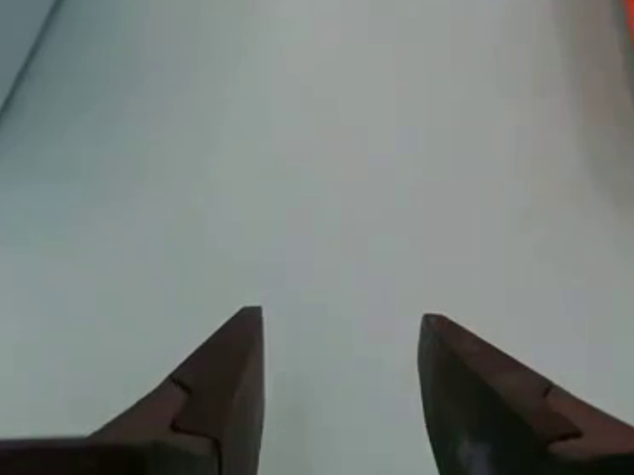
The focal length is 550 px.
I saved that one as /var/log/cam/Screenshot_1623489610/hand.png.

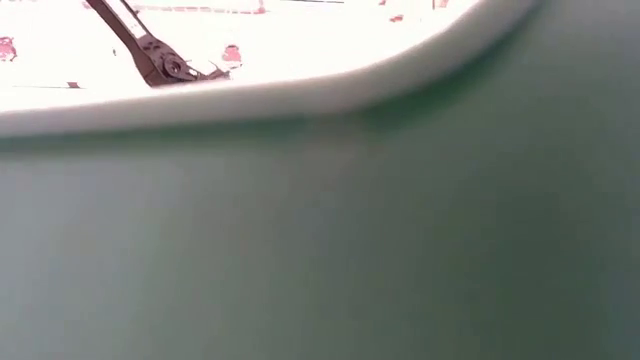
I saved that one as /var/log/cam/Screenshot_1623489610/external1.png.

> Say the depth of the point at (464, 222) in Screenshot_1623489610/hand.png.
19.2 centimeters
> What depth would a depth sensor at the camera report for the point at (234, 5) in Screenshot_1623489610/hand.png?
21.2 centimeters
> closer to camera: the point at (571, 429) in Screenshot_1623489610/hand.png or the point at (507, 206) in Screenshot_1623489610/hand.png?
The point at (571, 429) in Screenshot_1623489610/hand.png
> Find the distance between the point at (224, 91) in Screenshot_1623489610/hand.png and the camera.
20.0 centimeters
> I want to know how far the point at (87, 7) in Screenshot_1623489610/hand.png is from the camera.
20.6 centimeters
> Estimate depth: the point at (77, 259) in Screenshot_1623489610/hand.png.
17.7 centimeters
